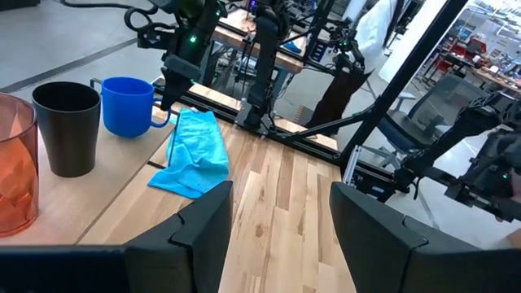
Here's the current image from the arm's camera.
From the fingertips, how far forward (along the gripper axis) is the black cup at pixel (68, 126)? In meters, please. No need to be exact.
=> Approximately 0.23 meters.
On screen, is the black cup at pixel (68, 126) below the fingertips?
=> No.
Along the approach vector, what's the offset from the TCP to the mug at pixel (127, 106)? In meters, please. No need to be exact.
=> About 0.35 meters.
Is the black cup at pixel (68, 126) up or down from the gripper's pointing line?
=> Move the gripper down.
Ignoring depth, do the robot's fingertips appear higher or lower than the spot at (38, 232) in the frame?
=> The robot's fingertips are higher in the frame.
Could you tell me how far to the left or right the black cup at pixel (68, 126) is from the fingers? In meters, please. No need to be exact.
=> 0.26 meters to the left or so.
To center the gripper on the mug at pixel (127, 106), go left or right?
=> Hmm, left.
